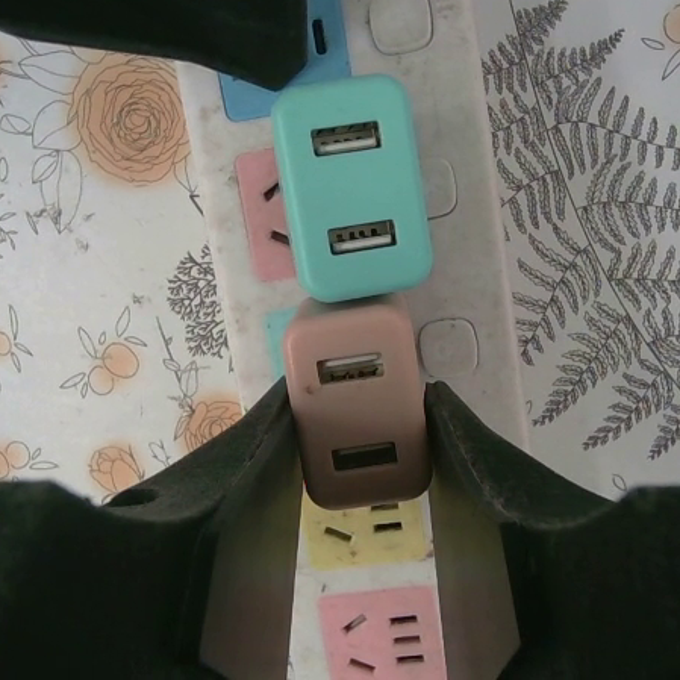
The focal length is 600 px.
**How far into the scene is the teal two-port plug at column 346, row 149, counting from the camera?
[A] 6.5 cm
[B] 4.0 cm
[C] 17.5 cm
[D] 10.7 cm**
D

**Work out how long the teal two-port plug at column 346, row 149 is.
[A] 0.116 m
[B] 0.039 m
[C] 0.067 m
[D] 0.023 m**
B

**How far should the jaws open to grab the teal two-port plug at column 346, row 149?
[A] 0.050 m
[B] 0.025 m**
B

